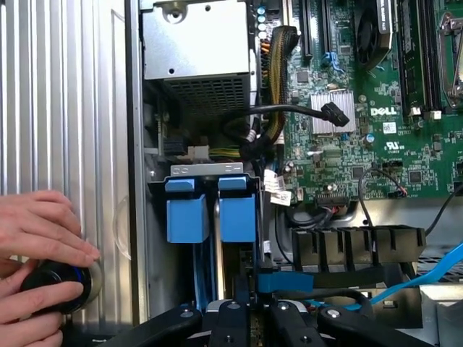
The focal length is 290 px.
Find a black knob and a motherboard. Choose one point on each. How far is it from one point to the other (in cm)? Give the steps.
Black knob: at (51, 272), depth ≈ 28.9 cm
Motherboard: at (404, 129), depth ≈ 30.0 cm
Offset in the image plane ≈ 39.8 cm
Depth offset = 30.0 - 28.9 = 1.1 cm
Total distance = sqrt(offset in the image plane^2 + depth offset^2) = sqrt(39.8^2 + 1.1^2) = 39.8 cm
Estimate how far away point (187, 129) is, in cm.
23.0
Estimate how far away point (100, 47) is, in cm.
35.4
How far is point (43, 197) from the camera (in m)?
0.30
